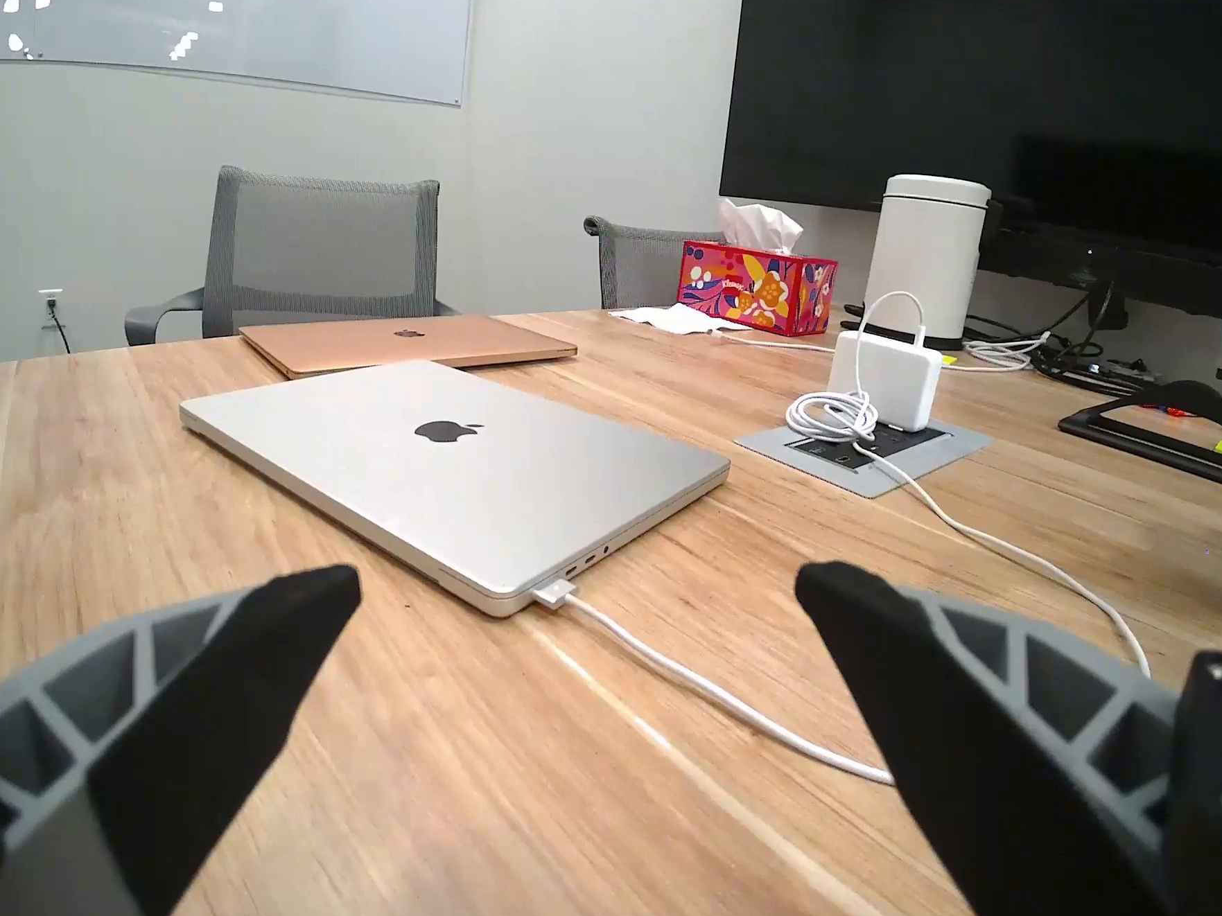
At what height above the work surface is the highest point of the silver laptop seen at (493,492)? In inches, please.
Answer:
It reaches 0.8 in.
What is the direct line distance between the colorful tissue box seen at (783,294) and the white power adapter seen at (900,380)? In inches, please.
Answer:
About 17.3 in apart.
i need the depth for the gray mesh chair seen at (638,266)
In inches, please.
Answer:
The gray mesh chair seen at (638,266) sits about 46.8 in away.
